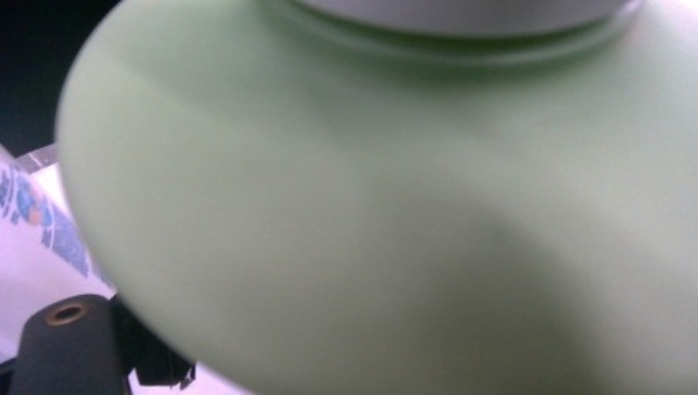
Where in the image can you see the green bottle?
(395,214)

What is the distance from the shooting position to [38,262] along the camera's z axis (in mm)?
178

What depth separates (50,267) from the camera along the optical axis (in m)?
0.186

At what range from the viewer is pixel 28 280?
6.78 inches

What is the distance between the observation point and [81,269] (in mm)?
214

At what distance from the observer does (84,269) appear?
216mm

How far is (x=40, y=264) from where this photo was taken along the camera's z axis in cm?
18.0
